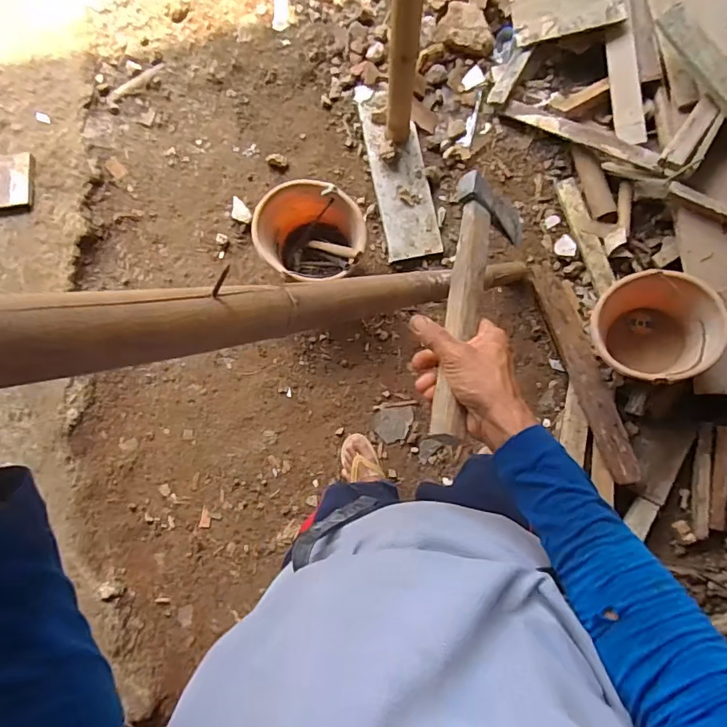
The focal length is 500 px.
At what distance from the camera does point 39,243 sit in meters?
1.35

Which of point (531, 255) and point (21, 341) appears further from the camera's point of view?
point (531, 255)

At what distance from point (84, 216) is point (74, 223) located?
33 mm

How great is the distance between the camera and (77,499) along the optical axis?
4.255 feet

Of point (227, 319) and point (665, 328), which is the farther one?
point (665, 328)

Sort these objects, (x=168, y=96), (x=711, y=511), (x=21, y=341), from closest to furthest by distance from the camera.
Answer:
(x=21, y=341), (x=711, y=511), (x=168, y=96)

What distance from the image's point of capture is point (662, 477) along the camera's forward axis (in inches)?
50.23

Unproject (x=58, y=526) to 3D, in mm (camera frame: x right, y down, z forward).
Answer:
(-776, 413, 1277)

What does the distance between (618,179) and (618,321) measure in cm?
43.1

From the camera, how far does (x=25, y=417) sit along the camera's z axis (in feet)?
4.32

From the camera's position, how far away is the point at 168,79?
4.843 feet

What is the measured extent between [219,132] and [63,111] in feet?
1.44

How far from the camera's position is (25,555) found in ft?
0.86

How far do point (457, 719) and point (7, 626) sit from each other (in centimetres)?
23.2

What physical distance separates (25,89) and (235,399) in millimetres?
1088

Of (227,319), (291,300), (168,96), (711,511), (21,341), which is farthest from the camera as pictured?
(168,96)

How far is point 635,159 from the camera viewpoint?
1338 millimetres

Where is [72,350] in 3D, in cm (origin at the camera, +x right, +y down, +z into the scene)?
(-15.6, -0.7, 26.8)

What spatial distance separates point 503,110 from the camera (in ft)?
4.75

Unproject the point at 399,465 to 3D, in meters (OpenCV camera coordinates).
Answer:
(0.098, 0.275, 1.358)

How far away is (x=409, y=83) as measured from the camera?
1.20 m

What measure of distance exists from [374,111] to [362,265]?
1.490ft

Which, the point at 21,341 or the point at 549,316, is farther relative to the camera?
the point at 549,316
